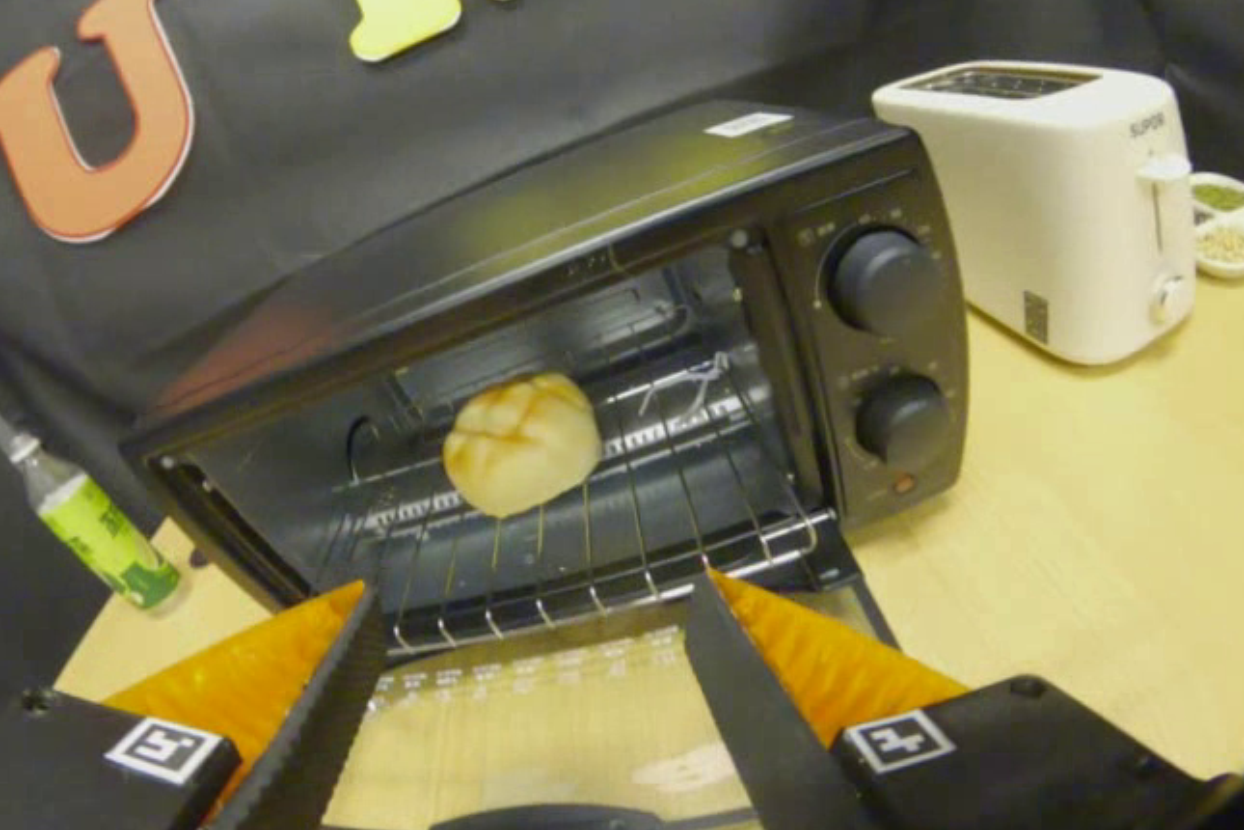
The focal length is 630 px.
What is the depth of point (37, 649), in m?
0.565
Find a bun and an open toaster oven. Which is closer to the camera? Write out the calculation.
Bun: pixel (521, 441), depth ≈ 25.3 cm
Open toaster oven: pixel (614, 375), depth ≈ 41.0 cm
Compare the depths: 25.3 < 41.0
Closer to the camera: bun
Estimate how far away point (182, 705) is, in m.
0.080
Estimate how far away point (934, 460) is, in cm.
20.5
